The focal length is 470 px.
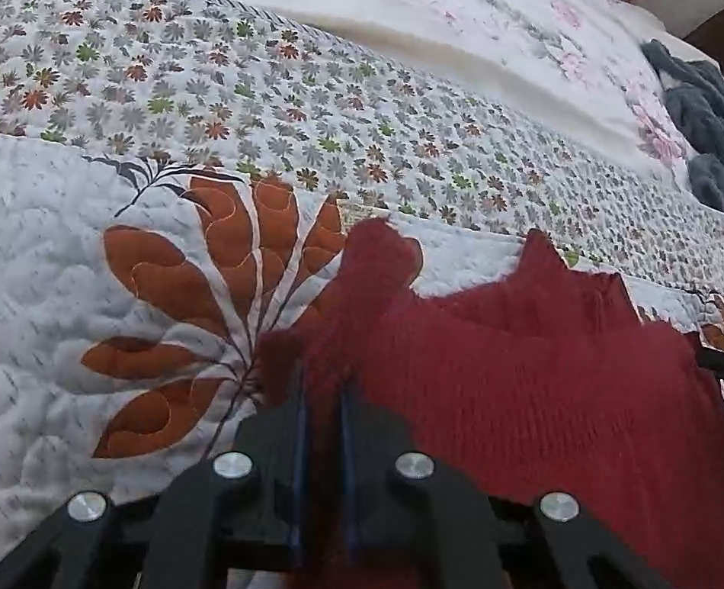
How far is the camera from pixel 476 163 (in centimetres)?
34.5

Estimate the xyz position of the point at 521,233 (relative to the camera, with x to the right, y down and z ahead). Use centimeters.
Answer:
(11.9, -4.4, 33.5)

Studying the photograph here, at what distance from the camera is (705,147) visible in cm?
74.5

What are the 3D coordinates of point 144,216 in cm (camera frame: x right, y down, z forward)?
(-9.7, -3.4, 19.3)

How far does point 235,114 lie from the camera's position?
9.88 inches

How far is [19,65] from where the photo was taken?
18.8cm

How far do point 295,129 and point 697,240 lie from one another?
0.578 meters

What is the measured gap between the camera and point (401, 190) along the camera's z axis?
295 mm

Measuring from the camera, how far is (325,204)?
0.832ft

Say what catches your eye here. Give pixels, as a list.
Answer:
- red sweater (548, 388)
- grey blanket (723, 136)

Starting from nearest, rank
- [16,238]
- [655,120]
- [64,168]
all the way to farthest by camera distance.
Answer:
[16,238]
[64,168]
[655,120]

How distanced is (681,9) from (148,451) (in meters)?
2.196

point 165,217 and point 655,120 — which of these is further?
point 655,120

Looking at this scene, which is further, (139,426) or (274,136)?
(274,136)

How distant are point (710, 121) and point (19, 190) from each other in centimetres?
111.1

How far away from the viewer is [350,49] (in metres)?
0.339

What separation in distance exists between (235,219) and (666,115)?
90.2 centimetres

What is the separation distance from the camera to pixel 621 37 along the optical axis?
33.16 inches
